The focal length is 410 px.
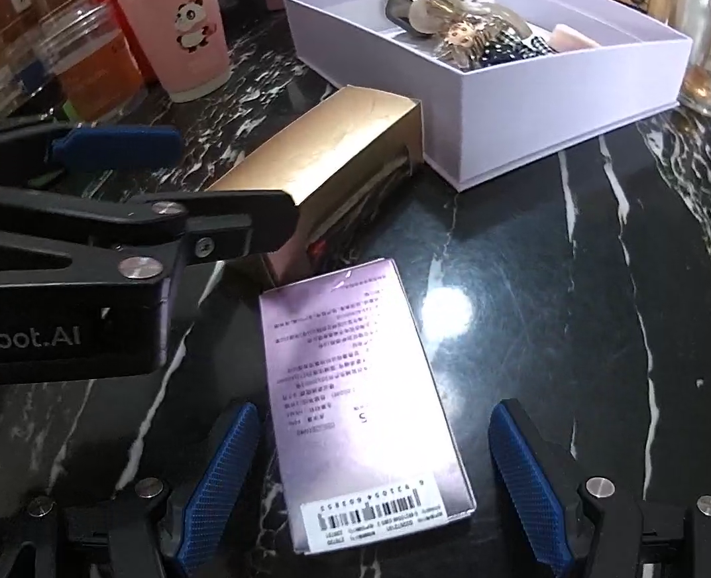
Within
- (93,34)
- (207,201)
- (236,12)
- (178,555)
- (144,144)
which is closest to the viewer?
(178,555)

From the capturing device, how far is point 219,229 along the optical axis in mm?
93

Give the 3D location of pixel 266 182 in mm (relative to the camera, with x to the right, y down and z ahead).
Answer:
(-33, -39, 144)

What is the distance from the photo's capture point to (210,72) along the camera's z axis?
0.283 metres

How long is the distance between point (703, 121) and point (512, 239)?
223 millimetres

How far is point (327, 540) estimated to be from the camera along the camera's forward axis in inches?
3.67

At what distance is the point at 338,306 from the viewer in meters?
0.136

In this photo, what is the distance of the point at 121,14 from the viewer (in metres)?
0.271

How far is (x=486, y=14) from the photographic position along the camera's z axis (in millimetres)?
239

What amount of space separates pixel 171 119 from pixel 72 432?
24.3cm

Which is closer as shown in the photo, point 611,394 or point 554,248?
point 611,394

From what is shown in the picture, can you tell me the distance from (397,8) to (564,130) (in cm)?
18.1

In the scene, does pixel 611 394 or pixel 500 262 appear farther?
pixel 500 262

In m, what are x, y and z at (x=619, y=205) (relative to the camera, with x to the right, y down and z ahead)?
(0.127, -0.041, 0.165)

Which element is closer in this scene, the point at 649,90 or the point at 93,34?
the point at 649,90

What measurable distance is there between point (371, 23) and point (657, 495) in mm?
381

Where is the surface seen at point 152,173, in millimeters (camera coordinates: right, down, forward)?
(-134, -76, 237)

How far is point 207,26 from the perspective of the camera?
0.830ft

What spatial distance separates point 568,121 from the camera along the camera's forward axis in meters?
0.179

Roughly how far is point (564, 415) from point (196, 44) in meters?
0.330

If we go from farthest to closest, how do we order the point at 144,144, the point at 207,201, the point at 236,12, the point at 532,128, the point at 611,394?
the point at 236,12
the point at 532,128
the point at 144,144
the point at 611,394
the point at 207,201

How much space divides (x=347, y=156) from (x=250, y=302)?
69 mm

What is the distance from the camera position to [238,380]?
14.3 cm
